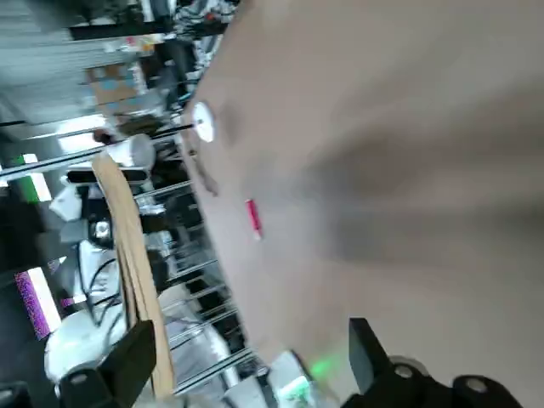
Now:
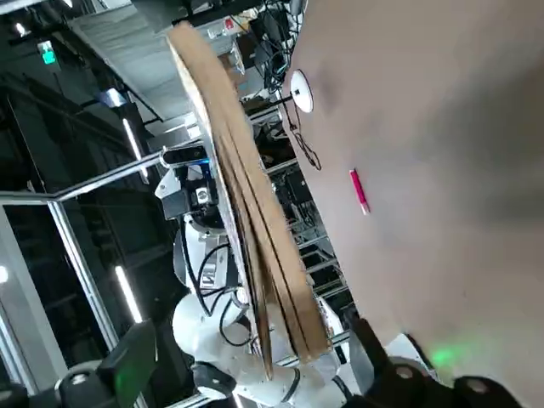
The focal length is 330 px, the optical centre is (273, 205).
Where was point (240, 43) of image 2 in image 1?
[142, 63]
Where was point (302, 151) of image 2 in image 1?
[198, 177]
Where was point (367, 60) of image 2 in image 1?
[269, 108]
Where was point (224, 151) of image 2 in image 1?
moved
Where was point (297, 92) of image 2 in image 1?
[199, 121]
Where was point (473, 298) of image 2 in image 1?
[345, 313]
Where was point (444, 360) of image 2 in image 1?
[322, 372]
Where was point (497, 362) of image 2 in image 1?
hidden
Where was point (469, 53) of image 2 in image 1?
[347, 121]
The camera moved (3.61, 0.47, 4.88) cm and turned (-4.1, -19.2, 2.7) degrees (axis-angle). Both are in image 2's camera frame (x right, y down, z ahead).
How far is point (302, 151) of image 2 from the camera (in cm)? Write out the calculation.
Same point in image 1: (198, 177)
Lens distortion: small
Corrected for the turn = (198, 177) rotated by (4.1, 19.2, -2.7) degrees = (308, 155)
Parallax in x = 308 - 302 = 6 px, too small to triangulate
Estimated depth ≈ 148.2 cm
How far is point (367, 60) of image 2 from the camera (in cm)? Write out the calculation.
Same point in image 1: (269, 108)
Lens distortion: small
Corrected for the turn = (269, 108) rotated by (4.1, 19.2, -2.7) degrees = (379, 73)
Parallax in y = 73 - 60 = 13 px
Pixels from centre = 73 - 205 = -132 px
Depth = (focal length * move down - pixels from centre * move ahead) / parallax = (330 * 0.47 - (-132) * 4.88) / 13 = (155.1 - (-644.16)) / 13 = 799.26 / 13 = 61.5 cm
